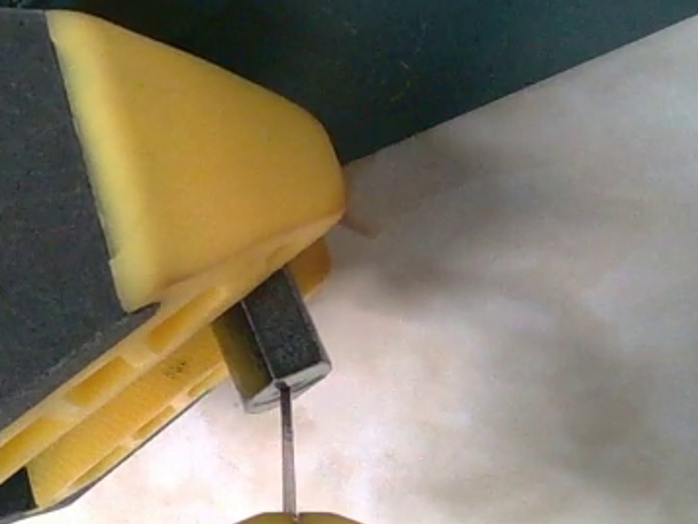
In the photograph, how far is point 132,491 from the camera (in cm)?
18.7

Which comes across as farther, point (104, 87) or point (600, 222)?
point (600, 222)

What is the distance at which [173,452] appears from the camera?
0.180 metres

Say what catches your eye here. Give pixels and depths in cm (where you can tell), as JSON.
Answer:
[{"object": "thin grey key", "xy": [287, 460]}, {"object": "padlock", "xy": [283, 348], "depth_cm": 10.8}]

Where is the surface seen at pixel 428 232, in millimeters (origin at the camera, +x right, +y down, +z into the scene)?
(15, -5, 146)

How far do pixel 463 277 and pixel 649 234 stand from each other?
0.106ft

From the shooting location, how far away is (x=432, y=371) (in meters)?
0.141

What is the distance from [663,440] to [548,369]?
20 mm

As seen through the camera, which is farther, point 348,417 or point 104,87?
point 348,417

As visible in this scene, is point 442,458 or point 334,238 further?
point 334,238

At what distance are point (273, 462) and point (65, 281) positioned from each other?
9.6 cm

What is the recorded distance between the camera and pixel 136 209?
7.8 cm

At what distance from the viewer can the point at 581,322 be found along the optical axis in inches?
4.94

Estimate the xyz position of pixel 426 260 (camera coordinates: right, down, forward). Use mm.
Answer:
(14, 0, 145)

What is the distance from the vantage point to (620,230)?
0.407 ft

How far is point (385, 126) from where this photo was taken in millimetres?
141

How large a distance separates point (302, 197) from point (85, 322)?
3.6 centimetres

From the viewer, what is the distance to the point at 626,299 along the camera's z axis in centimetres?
12.2
